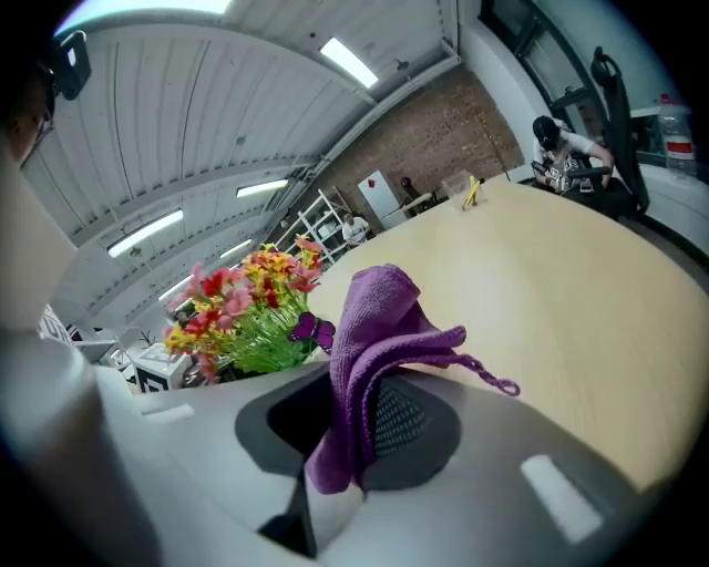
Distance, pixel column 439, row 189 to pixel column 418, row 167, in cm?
Just about 64 centimetres.
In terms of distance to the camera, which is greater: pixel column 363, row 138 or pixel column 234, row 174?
Looks like pixel column 363, row 138.
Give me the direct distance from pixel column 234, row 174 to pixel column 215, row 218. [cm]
Best guess: 166 centimetres.
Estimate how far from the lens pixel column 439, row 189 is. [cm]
I'd say 289 centimetres.
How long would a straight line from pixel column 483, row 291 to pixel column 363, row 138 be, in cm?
approx 431 centimetres
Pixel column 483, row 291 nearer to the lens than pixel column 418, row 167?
yes
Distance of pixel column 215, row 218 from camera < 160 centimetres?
no
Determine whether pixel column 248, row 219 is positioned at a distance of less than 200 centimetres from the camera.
no
